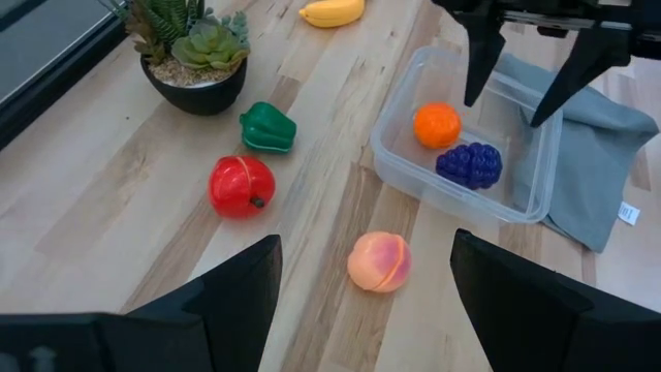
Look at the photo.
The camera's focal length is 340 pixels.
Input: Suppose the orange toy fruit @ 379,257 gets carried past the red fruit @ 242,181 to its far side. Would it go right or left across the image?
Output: left
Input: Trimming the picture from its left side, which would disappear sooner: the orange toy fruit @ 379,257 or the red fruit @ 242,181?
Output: the red fruit
